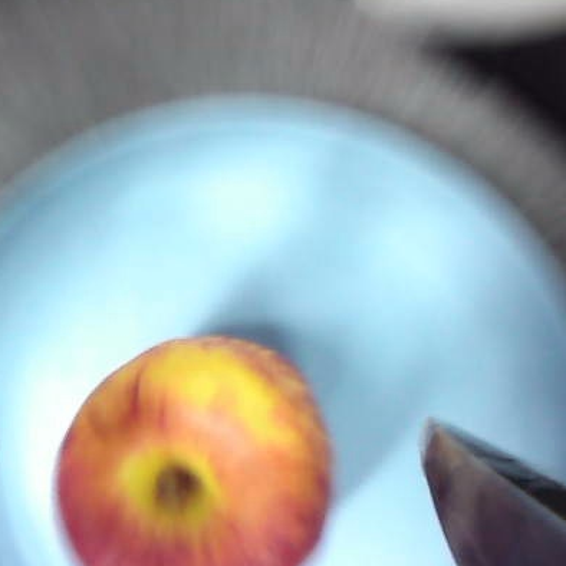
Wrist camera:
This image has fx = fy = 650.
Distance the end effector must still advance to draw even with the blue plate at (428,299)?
Approx. 7.4 cm.
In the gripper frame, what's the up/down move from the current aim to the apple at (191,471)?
0.8 cm down.
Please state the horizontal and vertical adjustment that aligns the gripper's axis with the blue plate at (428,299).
6.8 cm right, then 0.3 cm up.
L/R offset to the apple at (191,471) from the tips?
0.4 cm left.
